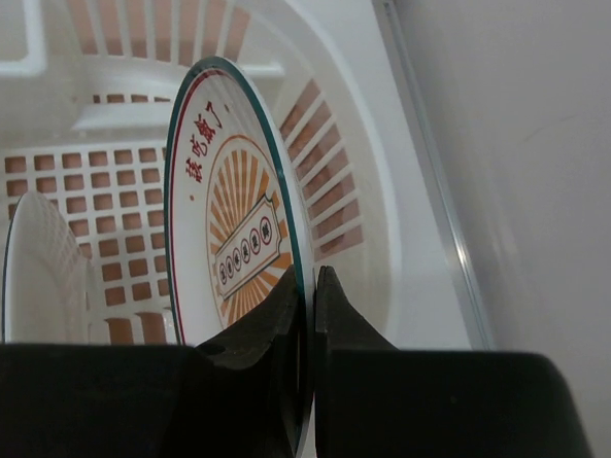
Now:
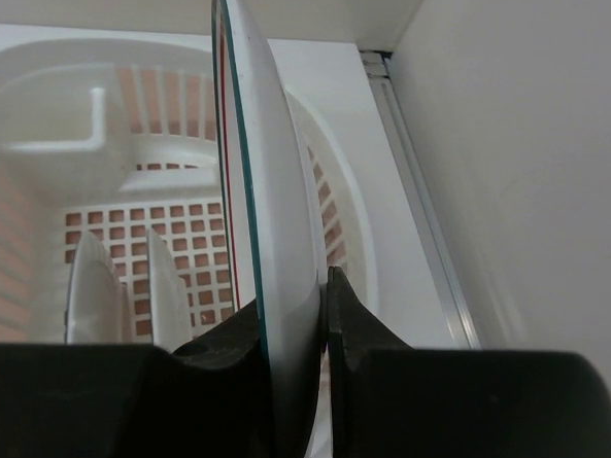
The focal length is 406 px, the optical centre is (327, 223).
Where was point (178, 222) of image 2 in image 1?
[150, 169]
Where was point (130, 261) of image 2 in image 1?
[93, 218]
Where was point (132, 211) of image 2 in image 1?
[91, 155]
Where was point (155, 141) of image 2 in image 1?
[114, 65]
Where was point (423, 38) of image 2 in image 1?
out of view
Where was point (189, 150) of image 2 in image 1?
[159, 79]
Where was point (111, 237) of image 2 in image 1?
[67, 187]
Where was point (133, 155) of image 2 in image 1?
[87, 83]
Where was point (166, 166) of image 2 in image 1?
[131, 98]
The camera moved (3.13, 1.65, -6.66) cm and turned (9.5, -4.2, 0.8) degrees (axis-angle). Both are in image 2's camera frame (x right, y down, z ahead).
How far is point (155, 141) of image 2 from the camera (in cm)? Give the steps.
Same point in image 1: (114, 65)
Lens distortion: small
With the camera's turn undone = (114, 65) rotated by (-9.5, 4.2, -0.8) degrees = (158, 145)
Parallax in y = 145 - 141 = 4 px, too small to triangulate
Estimated depth: about 49.1 cm
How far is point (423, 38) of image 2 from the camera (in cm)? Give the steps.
Same point in image 1: out of view, so can't triangulate
Estimated depth: about 65.2 cm
